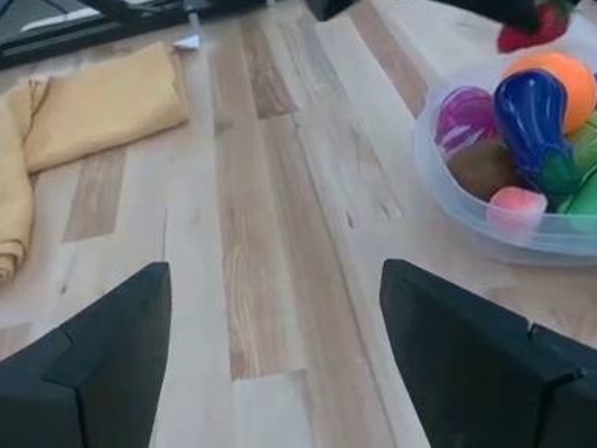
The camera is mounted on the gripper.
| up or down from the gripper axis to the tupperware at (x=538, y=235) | down |
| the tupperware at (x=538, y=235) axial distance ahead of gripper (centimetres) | 14.4 |
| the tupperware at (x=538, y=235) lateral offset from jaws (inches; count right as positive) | 6.0 |
